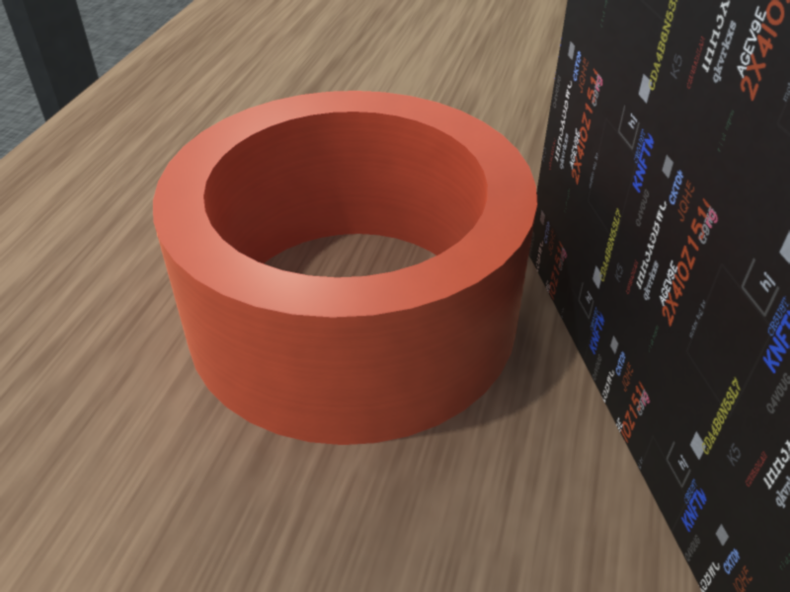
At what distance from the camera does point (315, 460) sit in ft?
0.640

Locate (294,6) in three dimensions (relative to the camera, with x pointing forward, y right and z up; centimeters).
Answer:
(40.5, -5.4, 15.6)

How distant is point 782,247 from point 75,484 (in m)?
0.169

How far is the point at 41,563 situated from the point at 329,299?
0.091 metres

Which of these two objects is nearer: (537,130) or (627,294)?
(627,294)

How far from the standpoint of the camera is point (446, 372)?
0.190 meters

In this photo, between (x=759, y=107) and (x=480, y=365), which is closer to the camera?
(x=759, y=107)

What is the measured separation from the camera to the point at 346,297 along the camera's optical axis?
17.0 centimetres

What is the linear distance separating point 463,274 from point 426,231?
0.078m

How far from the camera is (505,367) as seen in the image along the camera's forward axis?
21.8 cm

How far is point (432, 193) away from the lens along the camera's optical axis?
240mm

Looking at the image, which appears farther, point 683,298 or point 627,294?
point 627,294

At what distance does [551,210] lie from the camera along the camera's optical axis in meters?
0.228

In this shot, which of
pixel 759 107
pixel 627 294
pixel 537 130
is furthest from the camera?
pixel 537 130

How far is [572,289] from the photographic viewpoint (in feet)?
0.722

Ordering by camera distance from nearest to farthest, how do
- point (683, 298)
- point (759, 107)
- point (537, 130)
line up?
point (759, 107), point (683, 298), point (537, 130)

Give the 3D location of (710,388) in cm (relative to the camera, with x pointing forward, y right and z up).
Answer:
(15.4, 6.5, -1.9)

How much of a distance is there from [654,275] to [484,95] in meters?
0.186

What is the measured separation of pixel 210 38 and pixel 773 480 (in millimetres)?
330

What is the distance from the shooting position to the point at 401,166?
0.240 m

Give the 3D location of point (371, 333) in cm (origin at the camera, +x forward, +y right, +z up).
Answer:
(17.0, -0.5, -0.9)

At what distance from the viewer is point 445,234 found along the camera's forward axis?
0.245m

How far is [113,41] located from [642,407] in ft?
7.262
